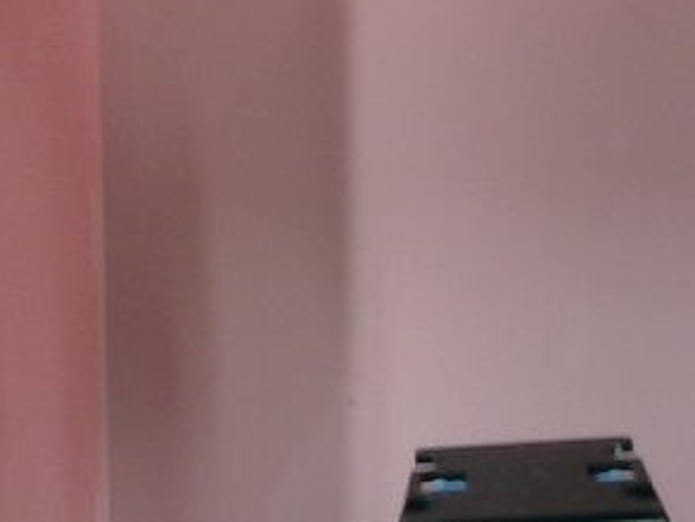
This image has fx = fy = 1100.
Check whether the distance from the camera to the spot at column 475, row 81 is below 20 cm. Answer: No.
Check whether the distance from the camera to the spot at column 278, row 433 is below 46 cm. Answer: Yes.
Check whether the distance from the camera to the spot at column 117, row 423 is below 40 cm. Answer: Yes.
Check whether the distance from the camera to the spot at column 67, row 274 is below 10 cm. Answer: No.
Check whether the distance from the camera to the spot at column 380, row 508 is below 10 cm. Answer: No.
